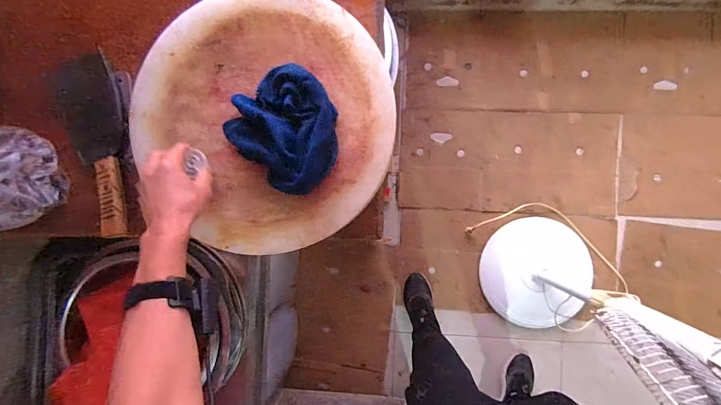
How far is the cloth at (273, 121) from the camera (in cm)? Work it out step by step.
Opposite edges: (233, 94), (314, 189)
Physical size ≈ 18.7 cm
Apparent size = sqrt((314 - 233)^2 + (189 - 94)^2) = 125 px
Focal length ≈ 370 px
Distance from the camera = focal length * physical size / apparent size = 370 * 18.7 / 125 = 55.4 cm
